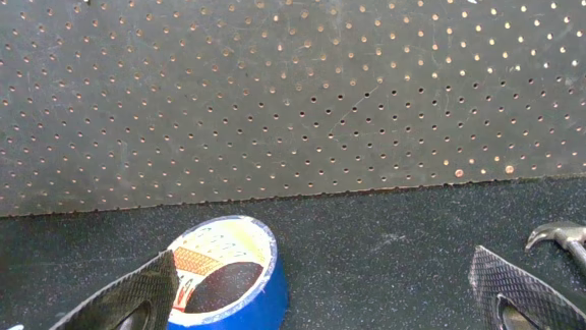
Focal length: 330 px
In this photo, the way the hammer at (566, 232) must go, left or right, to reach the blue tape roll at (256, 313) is left.
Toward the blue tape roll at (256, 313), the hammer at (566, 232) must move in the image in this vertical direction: down.
